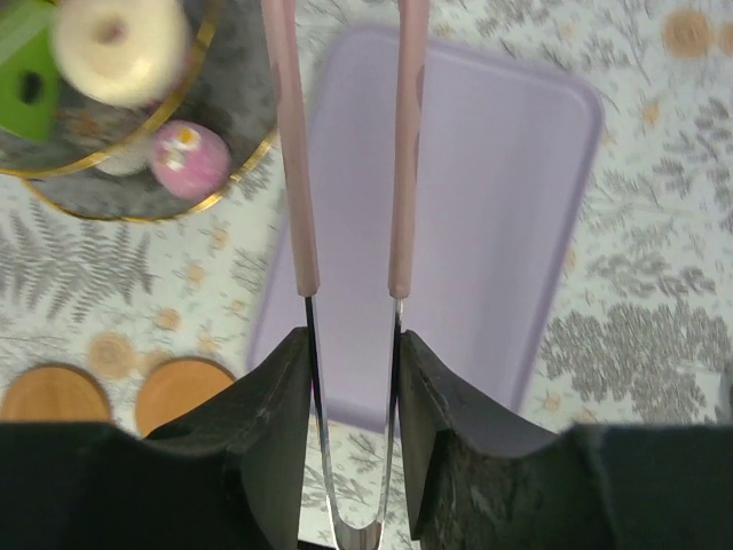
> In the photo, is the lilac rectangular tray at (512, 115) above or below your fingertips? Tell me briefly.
In the photo, the lilac rectangular tray at (512, 115) is above the fingertips.
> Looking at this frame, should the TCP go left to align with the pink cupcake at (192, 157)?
yes
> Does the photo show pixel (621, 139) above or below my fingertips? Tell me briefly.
Pixel (621, 139) appears above the fingertips in the photo.
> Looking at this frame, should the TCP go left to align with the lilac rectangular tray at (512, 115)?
no
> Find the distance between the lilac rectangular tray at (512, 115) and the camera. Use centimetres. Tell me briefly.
Roughly 38.6 cm.
